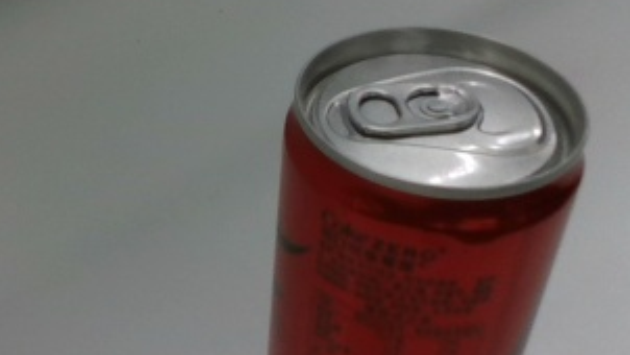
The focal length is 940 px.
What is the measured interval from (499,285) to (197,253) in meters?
0.192

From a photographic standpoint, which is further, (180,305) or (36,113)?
(36,113)

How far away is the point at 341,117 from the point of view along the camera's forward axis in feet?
0.564

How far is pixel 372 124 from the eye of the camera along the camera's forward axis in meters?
0.169

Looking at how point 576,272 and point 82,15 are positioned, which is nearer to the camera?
point 576,272

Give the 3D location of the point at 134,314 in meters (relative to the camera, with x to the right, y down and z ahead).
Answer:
(-0.062, 0.047, 0.320)

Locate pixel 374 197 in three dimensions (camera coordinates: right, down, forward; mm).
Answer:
(10, 3, 160)

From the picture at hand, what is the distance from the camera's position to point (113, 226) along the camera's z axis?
1.162ft

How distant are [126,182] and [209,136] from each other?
45mm

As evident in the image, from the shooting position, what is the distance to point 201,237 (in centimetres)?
35.3

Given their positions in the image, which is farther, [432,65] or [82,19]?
[82,19]

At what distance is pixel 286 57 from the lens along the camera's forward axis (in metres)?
0.456

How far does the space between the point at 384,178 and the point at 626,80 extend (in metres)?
0.335

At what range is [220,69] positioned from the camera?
1.454 ft

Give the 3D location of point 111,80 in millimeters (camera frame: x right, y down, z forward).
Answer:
(-93, -45, 430)

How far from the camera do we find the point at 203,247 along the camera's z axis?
34.8 cm

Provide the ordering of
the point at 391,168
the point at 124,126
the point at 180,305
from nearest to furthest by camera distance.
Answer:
the point at 391,168, the point at 180,305, the point at 124,126

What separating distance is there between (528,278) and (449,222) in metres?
0.025

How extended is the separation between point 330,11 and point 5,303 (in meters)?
0.246

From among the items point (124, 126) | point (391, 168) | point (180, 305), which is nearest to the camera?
point (391, 168)

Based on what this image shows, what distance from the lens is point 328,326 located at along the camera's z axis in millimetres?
181

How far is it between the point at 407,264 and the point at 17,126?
277 mm

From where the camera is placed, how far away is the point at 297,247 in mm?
178
